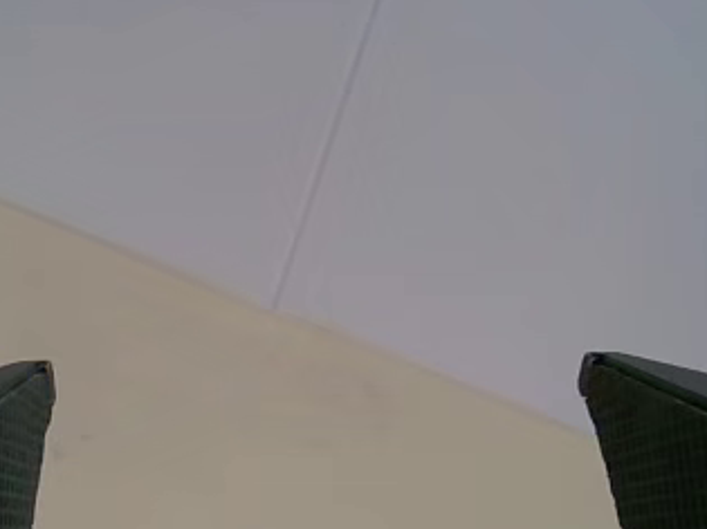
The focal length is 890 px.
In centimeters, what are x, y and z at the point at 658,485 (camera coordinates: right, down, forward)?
(3.0, 2.2, 8.8)

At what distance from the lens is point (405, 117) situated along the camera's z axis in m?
0.558

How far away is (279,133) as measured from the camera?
1.857 feet

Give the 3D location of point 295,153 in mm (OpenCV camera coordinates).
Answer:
(-38, -70, 569)

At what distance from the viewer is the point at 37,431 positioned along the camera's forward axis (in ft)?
0.303

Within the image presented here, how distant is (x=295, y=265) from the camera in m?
0.589

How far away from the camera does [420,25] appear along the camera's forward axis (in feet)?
1.770

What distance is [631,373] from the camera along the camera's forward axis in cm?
9.6

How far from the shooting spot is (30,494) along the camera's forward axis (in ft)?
0.291

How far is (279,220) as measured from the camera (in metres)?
0.582

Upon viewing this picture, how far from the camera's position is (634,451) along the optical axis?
0.094m

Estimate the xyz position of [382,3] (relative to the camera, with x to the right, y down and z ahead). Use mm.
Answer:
(16, -152, 537)
